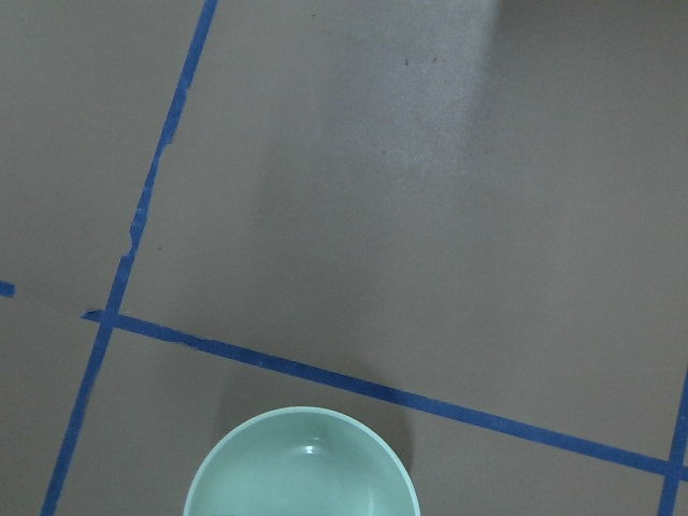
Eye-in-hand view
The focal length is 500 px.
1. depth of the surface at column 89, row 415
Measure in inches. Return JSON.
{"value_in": 13.3}
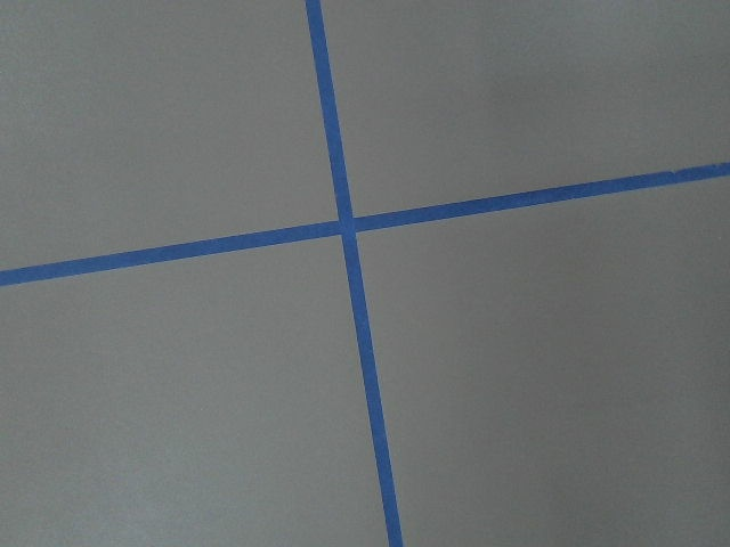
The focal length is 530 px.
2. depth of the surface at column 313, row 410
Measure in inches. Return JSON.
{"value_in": 14.7}
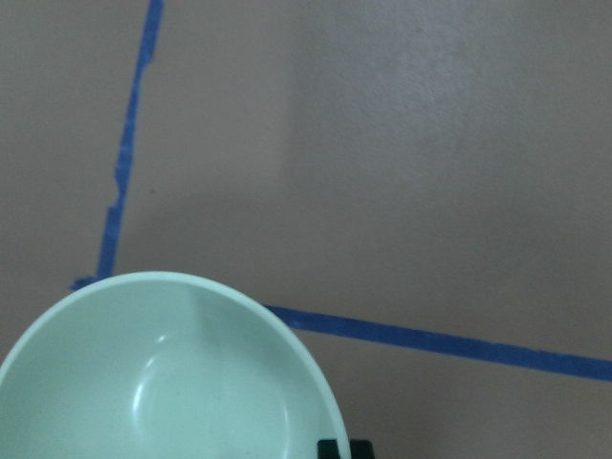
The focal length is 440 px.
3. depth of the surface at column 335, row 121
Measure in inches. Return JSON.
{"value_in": 9.5}
